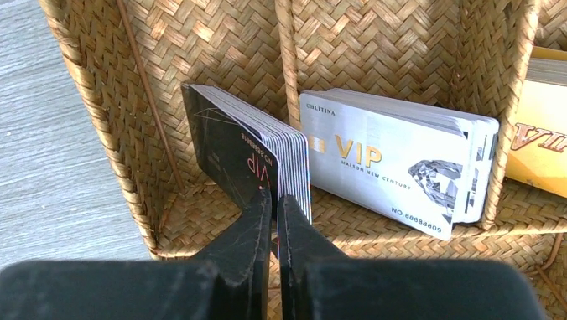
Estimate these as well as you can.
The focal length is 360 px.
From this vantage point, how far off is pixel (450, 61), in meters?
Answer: Looks like 0.194 m.
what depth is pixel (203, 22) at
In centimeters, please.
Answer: Estimated at 18.6 cm.
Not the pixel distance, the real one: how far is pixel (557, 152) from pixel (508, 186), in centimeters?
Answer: Looks like 3.4 cm.
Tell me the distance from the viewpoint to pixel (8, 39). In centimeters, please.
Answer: Close to 19.5 cm.
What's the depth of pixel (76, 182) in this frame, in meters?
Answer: Close to 0.244 m.
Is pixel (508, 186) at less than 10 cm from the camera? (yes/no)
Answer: no
